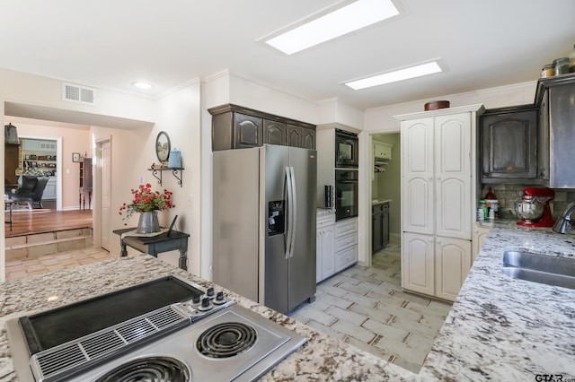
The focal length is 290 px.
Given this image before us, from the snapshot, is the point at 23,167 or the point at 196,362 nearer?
the point at 196,362

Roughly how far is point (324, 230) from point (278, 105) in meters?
1.72

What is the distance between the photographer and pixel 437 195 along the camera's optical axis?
331 centimetres

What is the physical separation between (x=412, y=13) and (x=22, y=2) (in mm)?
2422

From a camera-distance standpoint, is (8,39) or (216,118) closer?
(8,39)

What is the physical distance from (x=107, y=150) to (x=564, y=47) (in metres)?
6.03

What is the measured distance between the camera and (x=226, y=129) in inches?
120

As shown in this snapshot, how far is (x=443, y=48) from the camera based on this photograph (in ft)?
7.79

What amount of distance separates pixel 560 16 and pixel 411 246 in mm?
2449

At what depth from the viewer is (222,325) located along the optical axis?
95 centimetres

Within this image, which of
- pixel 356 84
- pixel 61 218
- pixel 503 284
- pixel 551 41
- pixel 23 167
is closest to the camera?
pixel 503 284

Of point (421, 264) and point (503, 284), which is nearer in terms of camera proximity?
point (503, 284)

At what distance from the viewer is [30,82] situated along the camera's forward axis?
2824mm

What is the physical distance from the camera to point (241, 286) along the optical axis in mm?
2859

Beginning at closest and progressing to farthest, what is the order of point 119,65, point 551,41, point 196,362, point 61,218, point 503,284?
point 196,362 → point 503,284 → point 551,41 → point 119,65 → point 61,218

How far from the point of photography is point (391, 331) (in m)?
2.67

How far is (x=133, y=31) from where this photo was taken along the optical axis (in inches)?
82.7

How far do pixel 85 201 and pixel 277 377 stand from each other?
9.78 meters

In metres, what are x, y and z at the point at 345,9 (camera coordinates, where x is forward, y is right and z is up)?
(1.81, 0.37, 1.15)

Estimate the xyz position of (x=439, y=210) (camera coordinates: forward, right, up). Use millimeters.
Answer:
(3301, 1748, -222)

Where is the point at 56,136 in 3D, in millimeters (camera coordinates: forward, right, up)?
(7863, -6326, 1486)

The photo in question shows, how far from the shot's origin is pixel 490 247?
2.03m

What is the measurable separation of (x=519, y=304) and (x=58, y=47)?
347cm
